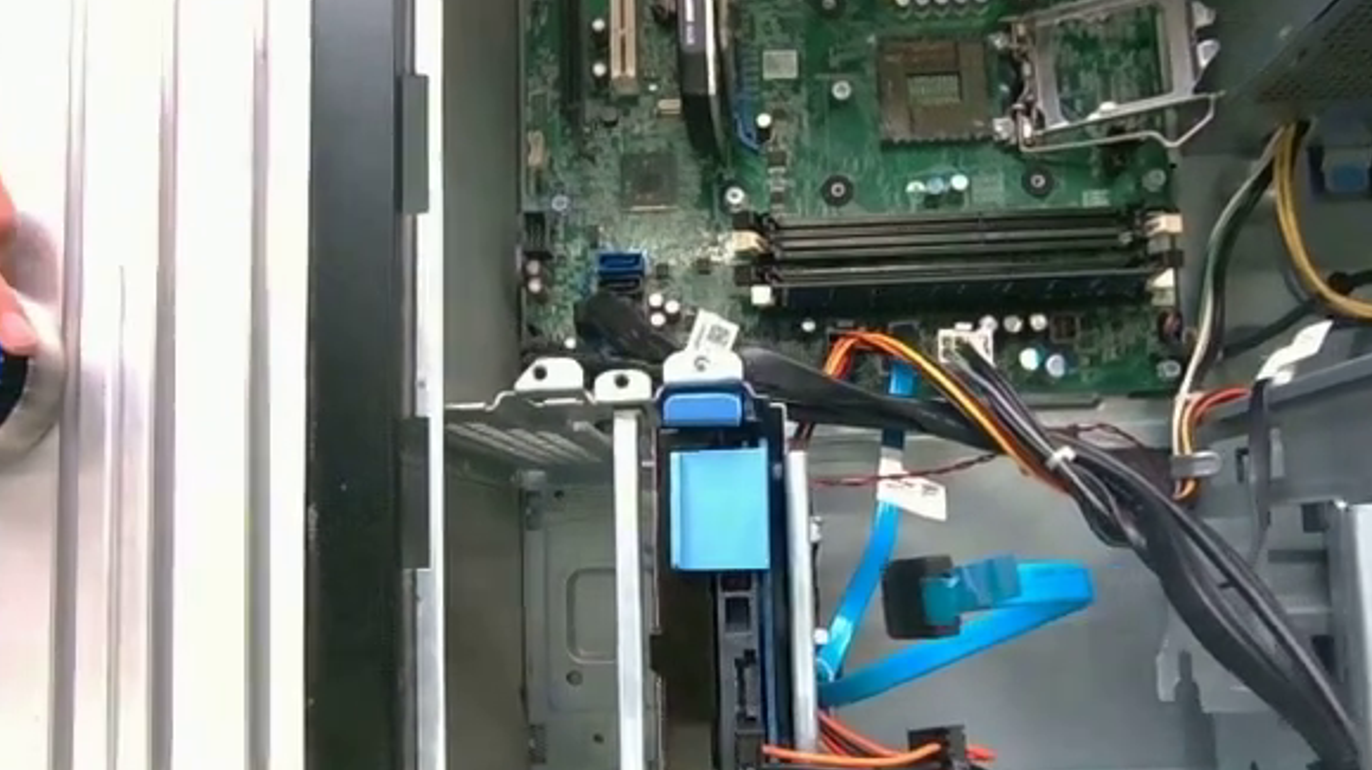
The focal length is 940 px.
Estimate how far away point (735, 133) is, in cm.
35.5
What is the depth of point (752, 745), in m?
0.21
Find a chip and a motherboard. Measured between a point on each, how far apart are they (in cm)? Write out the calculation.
Chip: pixel (934, 77), depth ≈ 35.6 cm
Motherboard: pixel (787, 117), depth ≈ 35.8 cm
Offset across the image ≈ 5.8 cm
Depth offset = 35.8 - 35.6 = 0.2 cm
Total distance = √(offset across the image² + depth offset²) = √(5.8² + 0.2²) = 5.8 cm
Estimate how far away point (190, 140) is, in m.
0.39
